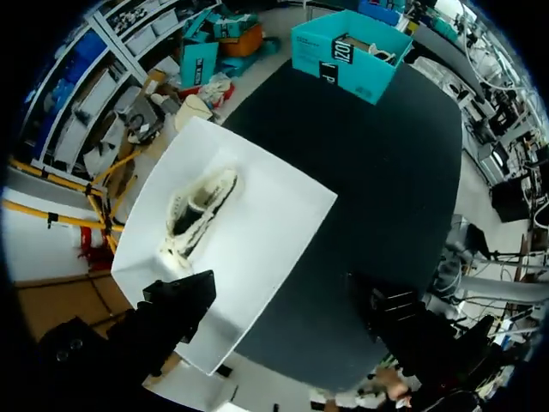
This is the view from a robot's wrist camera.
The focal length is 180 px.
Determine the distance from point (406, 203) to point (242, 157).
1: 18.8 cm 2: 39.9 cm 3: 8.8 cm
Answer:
2
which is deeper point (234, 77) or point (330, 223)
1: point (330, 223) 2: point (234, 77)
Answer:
2
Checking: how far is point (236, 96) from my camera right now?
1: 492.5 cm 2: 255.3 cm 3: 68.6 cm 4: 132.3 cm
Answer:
4
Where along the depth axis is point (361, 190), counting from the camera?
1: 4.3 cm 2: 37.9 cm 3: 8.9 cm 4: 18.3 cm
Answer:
2
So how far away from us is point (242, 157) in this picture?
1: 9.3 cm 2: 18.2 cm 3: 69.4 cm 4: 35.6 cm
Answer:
4
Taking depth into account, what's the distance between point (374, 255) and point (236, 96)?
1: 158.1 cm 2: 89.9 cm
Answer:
1
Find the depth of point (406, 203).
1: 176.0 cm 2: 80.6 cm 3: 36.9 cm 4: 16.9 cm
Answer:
3
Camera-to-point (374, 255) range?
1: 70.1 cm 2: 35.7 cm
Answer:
2
